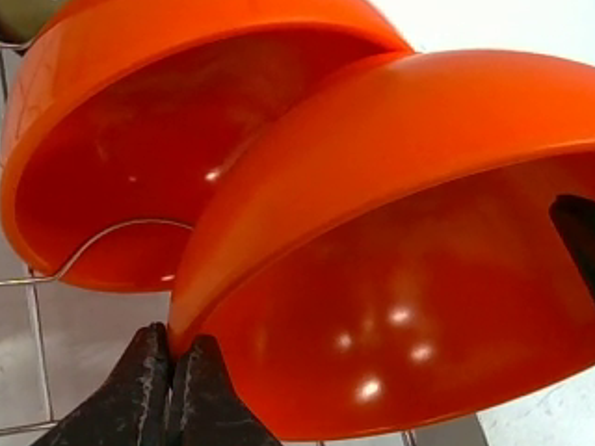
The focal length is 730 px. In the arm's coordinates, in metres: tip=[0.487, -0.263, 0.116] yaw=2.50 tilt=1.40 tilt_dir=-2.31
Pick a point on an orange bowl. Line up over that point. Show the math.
Orange bowl: pixel (153, 28)
Going straight down, the gripper lands at: (181, 351)
Gap right in the image: about -0.022 m
Gap up in the image: about 0.055 m
Image right, in the arm's axes = (cos(yaw), sin(yaw)) = (cos(2.50), sin(2.50)) = (-0.801, 0.598)
Image up, in the arm's axes = (-sin(yaw), cos(yaw)) = (-0.598, -0.801)
Move = gap right * image right + gap up * image up = -0.022 * (-0.801, 0.598) + 0.055 * (-0.598, -0.801) = (-0.015, -0.057) m
Target = tip + move = (0.487, -0.263) + (-0.015, -0.057) = (0.472, -0.320) m
Distance to move = sqrt((-0.015)^2 + (-0.057)^2) = 0.059 m
Lined up before the move (within 0.02 m)? 0.059 >= 0.02, so no
